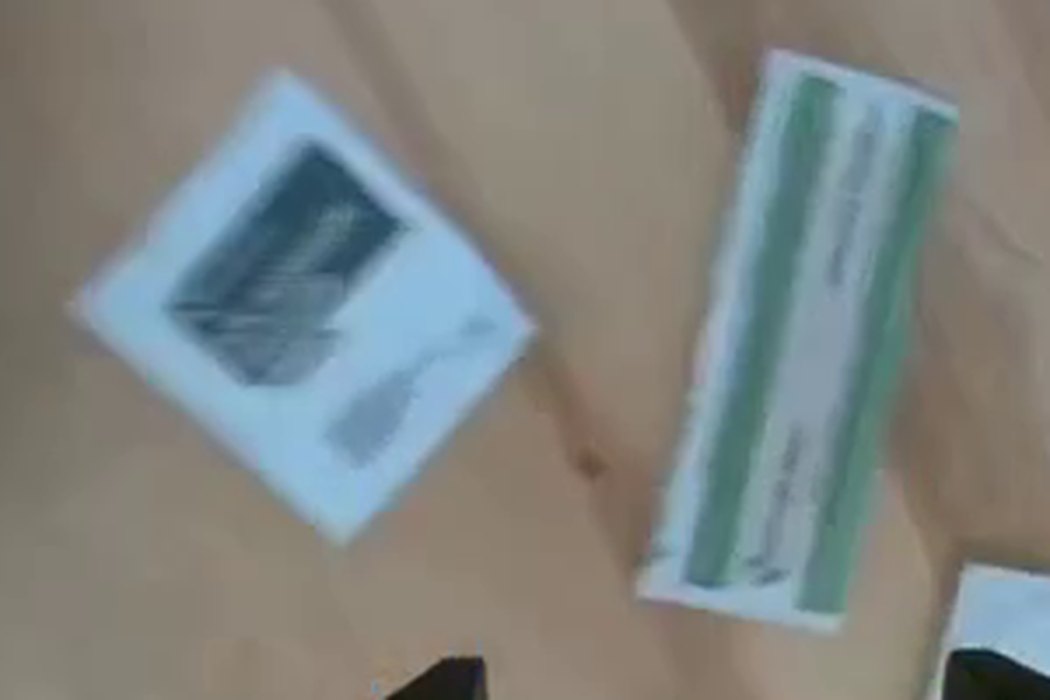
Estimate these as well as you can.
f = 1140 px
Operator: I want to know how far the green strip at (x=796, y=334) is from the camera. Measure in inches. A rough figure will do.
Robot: about 7 in
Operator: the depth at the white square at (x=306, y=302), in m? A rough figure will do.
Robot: about 0.18 m
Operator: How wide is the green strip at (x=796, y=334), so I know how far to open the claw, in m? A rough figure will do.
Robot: about 0.03 m
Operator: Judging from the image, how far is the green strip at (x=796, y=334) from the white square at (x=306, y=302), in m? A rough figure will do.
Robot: about 0.08 m
